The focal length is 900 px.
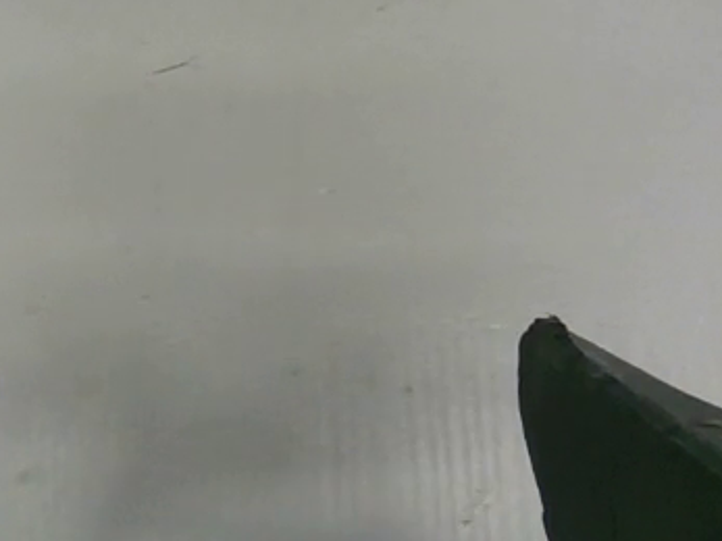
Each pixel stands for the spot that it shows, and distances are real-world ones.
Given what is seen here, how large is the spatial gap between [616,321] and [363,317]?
0.067 metres

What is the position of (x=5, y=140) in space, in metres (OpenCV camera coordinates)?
(-0.099, -0.036, 0.239)

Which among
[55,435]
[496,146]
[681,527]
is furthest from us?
[496,146]

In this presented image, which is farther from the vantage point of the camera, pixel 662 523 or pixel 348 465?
pixel 348 465

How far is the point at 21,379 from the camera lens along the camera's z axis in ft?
0.752

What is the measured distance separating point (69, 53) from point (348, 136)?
82 mm

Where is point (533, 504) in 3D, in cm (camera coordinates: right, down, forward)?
(4.3, 5.9, 23.7)

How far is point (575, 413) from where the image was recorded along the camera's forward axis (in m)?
0.127

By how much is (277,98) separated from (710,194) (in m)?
0.121

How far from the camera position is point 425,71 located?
25.3cm

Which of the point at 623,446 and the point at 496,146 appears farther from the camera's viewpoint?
the point at 496,146

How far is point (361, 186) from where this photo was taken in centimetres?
24.6

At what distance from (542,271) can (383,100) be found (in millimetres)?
63

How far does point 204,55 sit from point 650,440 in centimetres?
18.1

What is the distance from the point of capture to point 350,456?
0.234 metres

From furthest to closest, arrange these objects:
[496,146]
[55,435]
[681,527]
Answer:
1. [496,146]
2. [55,435]
3. [681,527]

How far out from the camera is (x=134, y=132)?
24.3 cm

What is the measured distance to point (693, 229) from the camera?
0.252m

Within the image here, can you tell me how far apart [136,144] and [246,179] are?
0.106 ft

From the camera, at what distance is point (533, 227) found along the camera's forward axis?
0.815 ft

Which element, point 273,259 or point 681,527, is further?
point 273,259

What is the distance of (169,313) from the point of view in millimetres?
236

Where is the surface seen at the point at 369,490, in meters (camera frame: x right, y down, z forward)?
(0.001, 0.056, 0.234)
